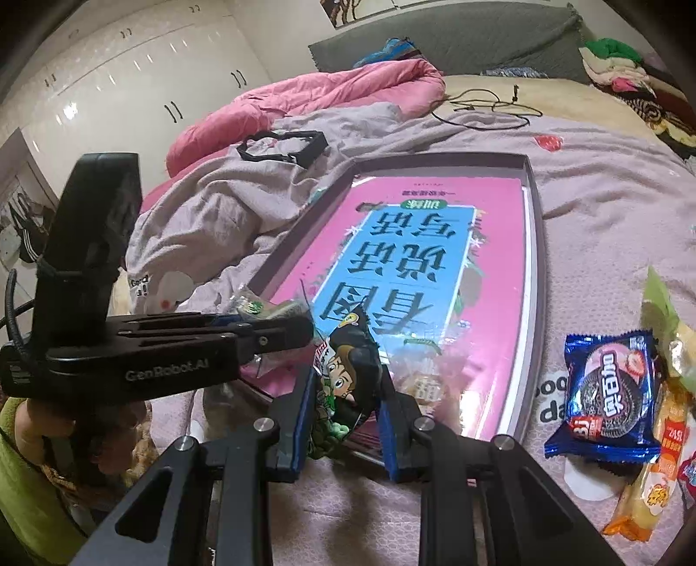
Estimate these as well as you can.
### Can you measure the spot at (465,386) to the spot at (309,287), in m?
0.159 m

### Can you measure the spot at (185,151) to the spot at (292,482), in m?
0.849 m

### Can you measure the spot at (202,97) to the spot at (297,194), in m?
2.410 m

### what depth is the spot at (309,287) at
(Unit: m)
0.242 m

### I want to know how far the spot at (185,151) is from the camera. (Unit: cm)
58.2 cm

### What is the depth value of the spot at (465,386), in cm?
13.5 cm

